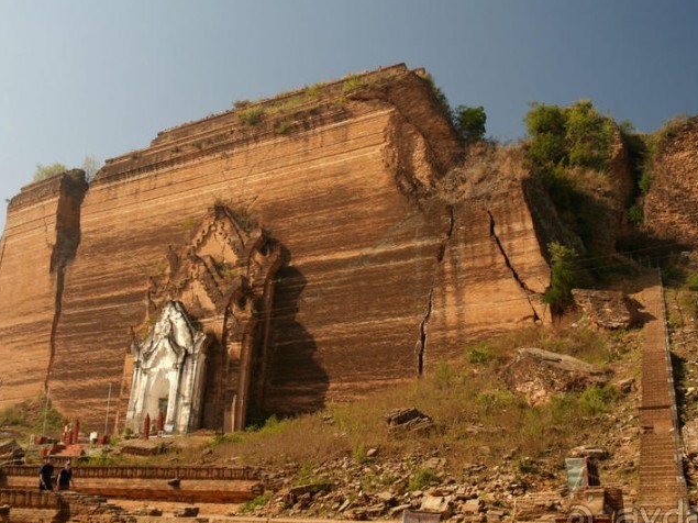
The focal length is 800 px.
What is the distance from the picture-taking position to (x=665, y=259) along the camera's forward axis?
23.2m

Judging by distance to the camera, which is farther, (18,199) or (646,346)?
(18,199)

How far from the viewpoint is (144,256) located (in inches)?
1030

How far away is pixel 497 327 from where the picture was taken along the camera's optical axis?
1831 centimetres

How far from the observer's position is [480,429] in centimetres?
1436

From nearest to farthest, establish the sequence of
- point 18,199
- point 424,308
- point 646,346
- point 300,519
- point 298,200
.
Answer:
1. point 300,519
2. point 646,346
3. point 424,308
4. point 298,200
5. point 18,199

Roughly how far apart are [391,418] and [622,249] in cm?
1201

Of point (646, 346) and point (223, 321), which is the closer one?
point (646, 346)

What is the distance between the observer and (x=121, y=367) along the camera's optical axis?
967 inches

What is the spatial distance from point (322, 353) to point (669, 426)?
391 inches

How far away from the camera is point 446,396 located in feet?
54.3

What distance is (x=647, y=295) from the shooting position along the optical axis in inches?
733

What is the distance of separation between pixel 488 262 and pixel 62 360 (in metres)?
15.1

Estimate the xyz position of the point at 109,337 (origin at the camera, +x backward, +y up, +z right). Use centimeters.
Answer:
(-2546, -245, -768)

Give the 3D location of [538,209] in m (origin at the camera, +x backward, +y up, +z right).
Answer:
(-19.83, 1.28, 4.63)

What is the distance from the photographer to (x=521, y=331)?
58.8 ft

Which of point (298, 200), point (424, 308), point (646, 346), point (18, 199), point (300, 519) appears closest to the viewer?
point (300, 519)

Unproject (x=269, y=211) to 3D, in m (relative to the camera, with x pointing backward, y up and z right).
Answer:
(-23.87, 1.50, -2.37)

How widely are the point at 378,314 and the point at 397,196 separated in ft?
11.0

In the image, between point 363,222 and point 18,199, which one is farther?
point 18,199

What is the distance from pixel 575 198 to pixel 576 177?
850 mm

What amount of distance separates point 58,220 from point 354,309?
1425cm

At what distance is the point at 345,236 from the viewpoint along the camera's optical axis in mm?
21819
